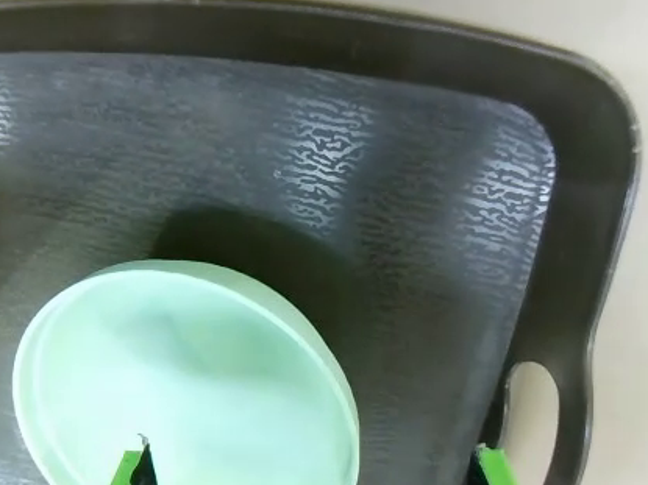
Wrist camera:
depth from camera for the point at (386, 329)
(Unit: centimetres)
19.9 cm
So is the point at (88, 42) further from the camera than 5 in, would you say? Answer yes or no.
yes
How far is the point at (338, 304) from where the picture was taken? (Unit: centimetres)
19.9 cm
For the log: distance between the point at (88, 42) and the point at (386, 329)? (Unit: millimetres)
146 mm
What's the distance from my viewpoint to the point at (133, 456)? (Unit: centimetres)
12.2 cm
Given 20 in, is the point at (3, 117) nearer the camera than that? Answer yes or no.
yes
